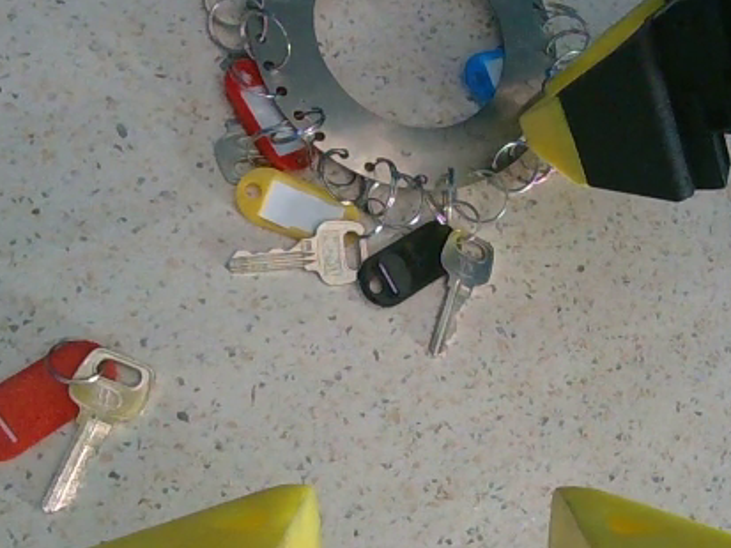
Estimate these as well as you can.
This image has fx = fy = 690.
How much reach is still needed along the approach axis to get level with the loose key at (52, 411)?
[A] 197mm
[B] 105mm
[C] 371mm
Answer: [B]
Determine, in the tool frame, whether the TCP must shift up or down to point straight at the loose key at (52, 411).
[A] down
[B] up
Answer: [A]
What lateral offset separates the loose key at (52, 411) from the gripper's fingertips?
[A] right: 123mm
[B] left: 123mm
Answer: [B]
